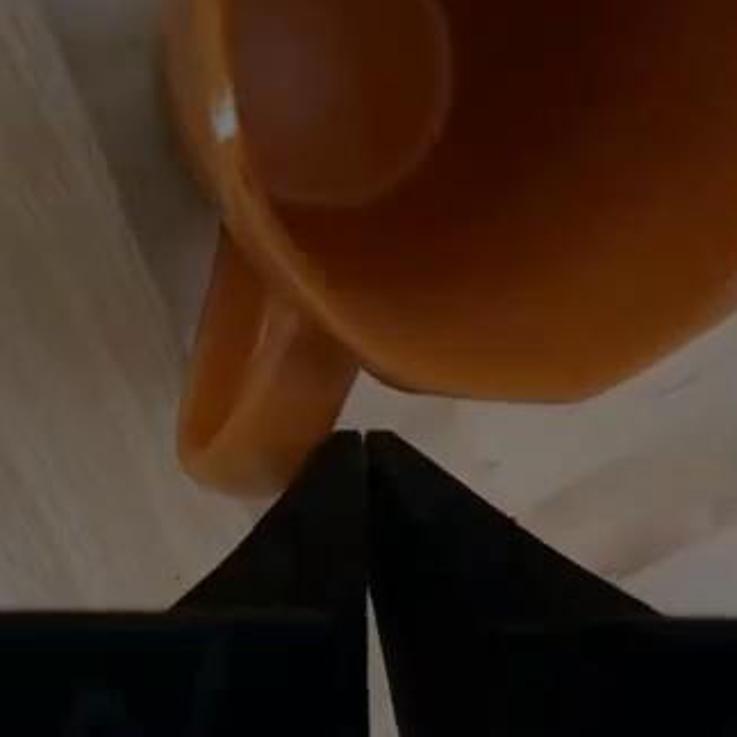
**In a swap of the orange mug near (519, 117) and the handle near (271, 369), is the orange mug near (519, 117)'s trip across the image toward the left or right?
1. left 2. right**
1.

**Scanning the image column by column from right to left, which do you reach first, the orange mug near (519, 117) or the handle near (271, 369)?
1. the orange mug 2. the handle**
1.

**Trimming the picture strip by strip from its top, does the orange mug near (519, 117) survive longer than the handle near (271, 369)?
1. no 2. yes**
1.

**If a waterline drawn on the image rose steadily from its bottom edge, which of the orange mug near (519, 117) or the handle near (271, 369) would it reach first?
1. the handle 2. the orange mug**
1.

